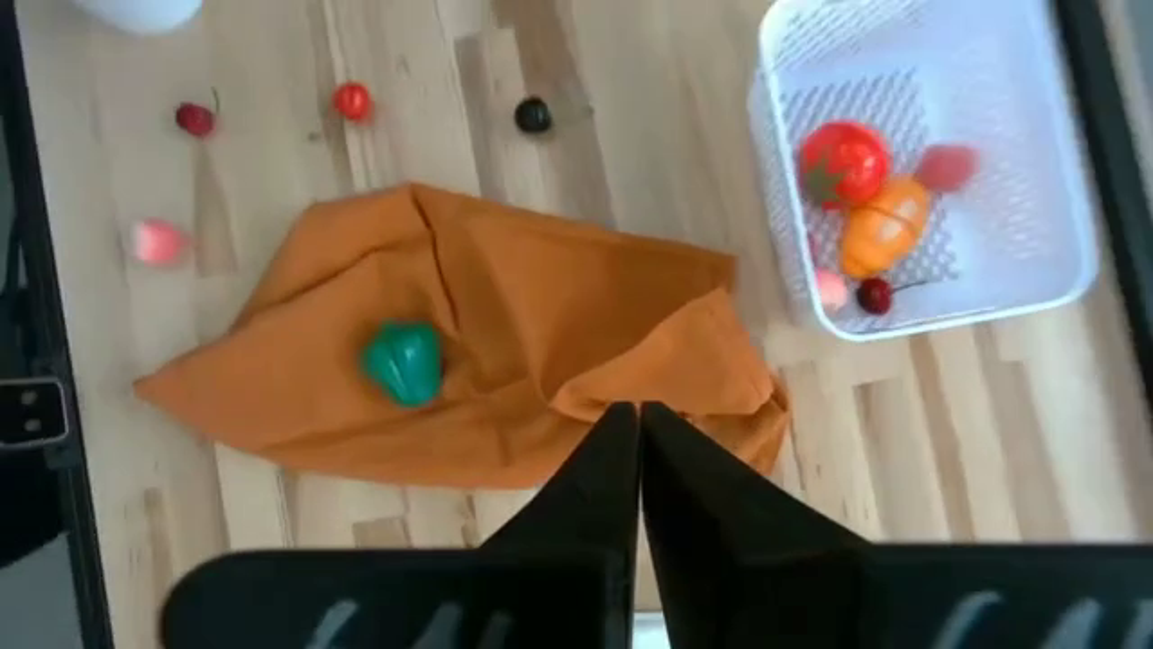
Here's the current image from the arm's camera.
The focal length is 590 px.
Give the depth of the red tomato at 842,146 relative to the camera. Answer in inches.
13.6 in
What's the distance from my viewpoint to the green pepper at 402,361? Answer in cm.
36.6 cm
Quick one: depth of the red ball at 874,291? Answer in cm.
37.3 cm
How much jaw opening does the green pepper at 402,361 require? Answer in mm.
49 mm
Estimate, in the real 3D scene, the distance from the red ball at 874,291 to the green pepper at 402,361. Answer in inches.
11.9 in
